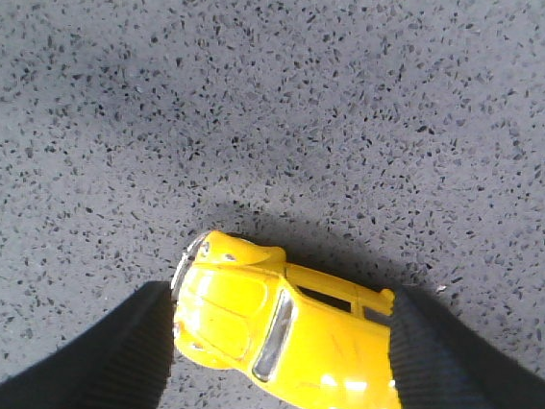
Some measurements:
Input: Who is nearer to the camera, the beetle at 286,335 or the surface at 401,63?
Output: beetle at 286,335
Input: Who is nearer to the camera, the surface at 187,344 or the surface at 31,395?
Output: surface at 31,395
Input: Who is nearer to the camera, the surface at 285,339 or the surface at 310,52?
Output: surface at 285,339
Input: Who is nearer to the camera, the surface at 401,291 or the surface at 196,235?
Output: surface at 401,291
